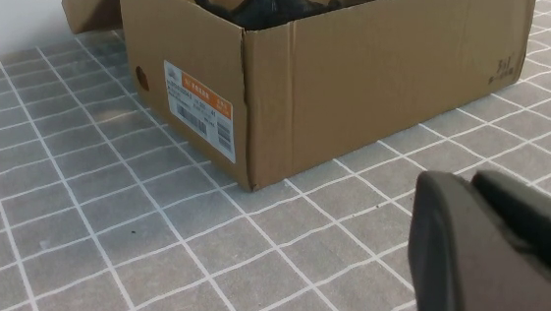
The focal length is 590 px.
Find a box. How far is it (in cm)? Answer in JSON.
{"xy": [290, 96], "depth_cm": 42.7}
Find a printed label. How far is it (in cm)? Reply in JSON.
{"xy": [195, 105], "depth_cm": 47.4}
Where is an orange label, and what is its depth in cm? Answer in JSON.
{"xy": [215, 101], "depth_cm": 44.2}
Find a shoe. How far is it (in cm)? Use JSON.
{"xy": [272, 3], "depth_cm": 55.6}
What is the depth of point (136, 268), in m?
0.375
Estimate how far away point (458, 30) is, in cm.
49.8
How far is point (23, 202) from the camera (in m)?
0.446
